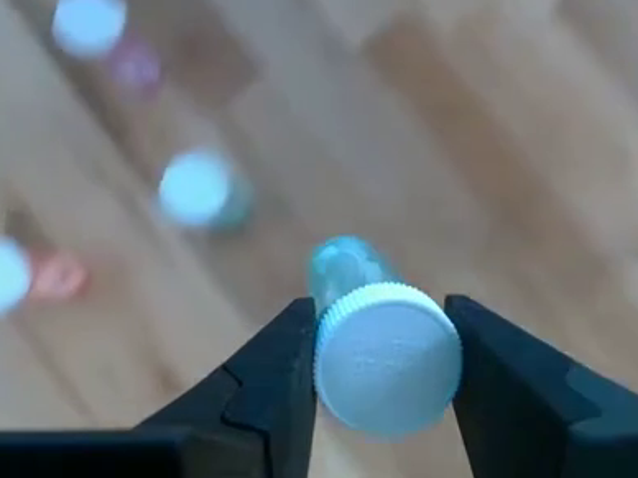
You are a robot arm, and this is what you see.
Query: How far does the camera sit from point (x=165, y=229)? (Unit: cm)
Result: ~27.8 centimetres
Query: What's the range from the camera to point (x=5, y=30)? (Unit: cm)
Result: ~28.9 centimetres
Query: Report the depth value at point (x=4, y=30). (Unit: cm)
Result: ~28.9 centimetres
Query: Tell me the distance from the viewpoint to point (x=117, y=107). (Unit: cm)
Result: ~28.3 centimetres
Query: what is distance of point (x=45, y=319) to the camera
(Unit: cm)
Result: ~27.8 centimetres
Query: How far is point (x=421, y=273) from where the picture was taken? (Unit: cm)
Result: ~27.0 centimetres
